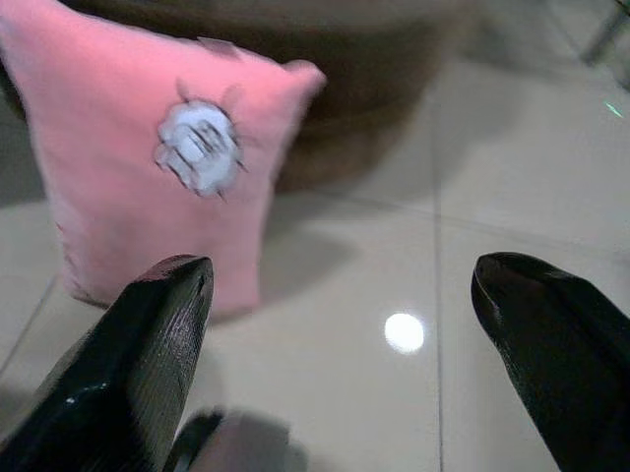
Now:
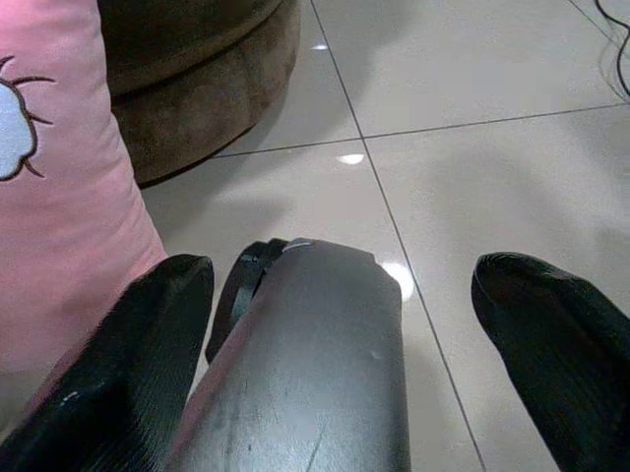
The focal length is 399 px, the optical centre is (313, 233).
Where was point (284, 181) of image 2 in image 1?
[362, 230]
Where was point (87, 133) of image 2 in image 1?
[260, 173]
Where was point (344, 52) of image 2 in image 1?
[445, 137]
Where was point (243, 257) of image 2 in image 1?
moved
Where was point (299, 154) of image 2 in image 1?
[380, 212]
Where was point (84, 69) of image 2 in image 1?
[277, 135]
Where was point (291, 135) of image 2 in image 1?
[379, 193]
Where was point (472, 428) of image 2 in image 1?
out of view
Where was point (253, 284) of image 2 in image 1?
moved
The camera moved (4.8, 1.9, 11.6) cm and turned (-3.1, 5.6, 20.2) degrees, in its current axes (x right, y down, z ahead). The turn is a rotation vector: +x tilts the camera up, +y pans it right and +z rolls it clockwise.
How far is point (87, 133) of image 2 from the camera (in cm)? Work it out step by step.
In image 1: (260, 173)
Lens distortion: small
Without the rotation = (260, 173) rotated by (3.1, -5.6, -20.2) degrees = (198, 179)
Shift in x = 198 - 87 = 111 px
Pixels from centre = 198 - 313 = -115 px
Depth = (focal length * move right - pixels from centre * move ahead) / shift = (399 * 4.8 - (-115) * 11.6) / 111 = (1915.2 - (-1334)) / 111 = 3249.2 / 111 = 29.3 cm
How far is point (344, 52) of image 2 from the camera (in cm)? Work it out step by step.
In image 1: (445, 137)
Lens distortion: small
Without the rotation = (445, 137) rotated by (3.1, -5.6, -20.2) degrees = (361, 84)
Shift in y = 84 - 52 = 32 px
Pixels from centre = 84 - 233 = -149 px
Depth = (focal length * move down - pixels from centre * move ahead) / shift = (399 * 1.9 - (-149) * 11.6) / 32 = (758.1 - (-1728.4)) / 32 = 2486.5 / 32 = 77.7 cm
